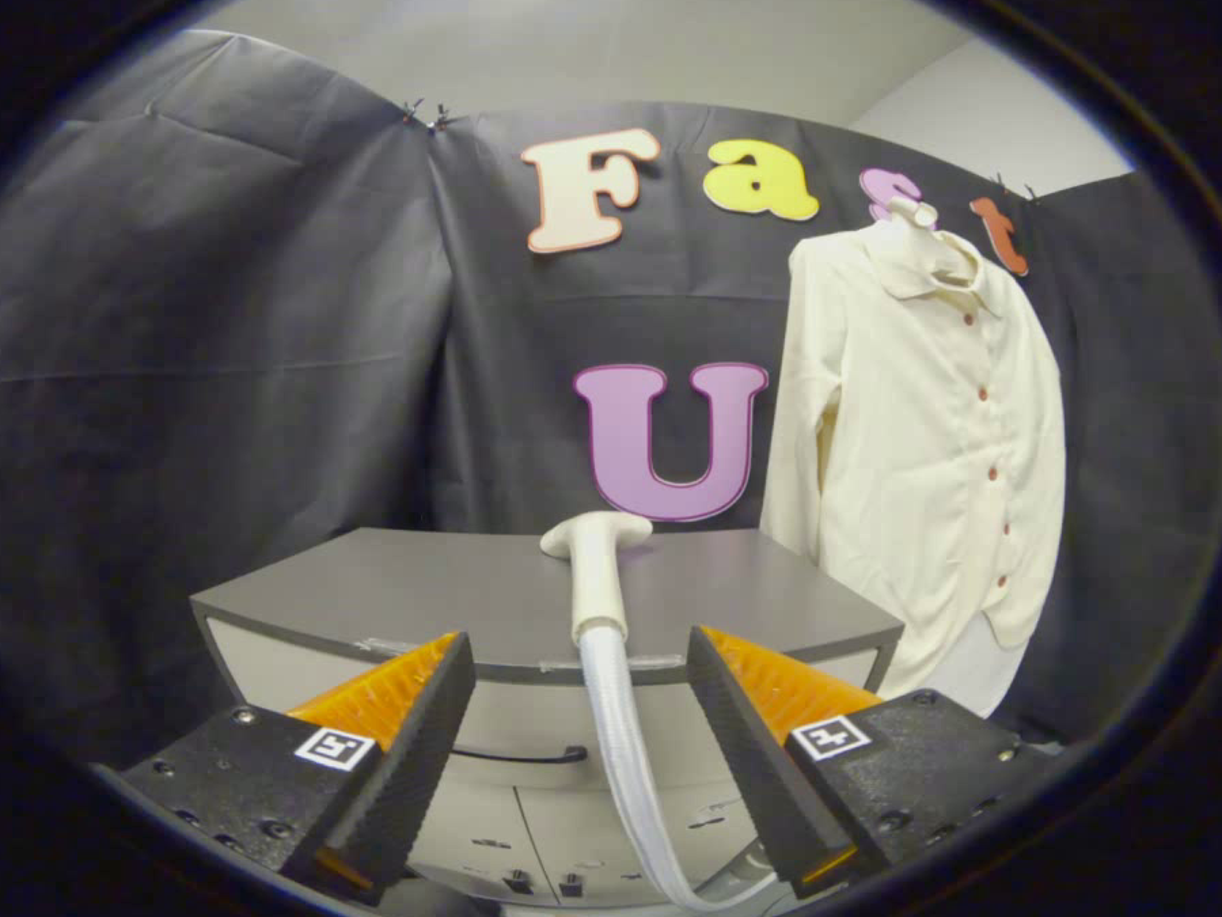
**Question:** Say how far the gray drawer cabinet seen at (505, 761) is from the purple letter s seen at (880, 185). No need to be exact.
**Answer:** 125 cm

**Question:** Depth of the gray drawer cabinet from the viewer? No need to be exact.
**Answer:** 22 cm

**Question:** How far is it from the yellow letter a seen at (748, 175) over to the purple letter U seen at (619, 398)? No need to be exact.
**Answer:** 60 cm

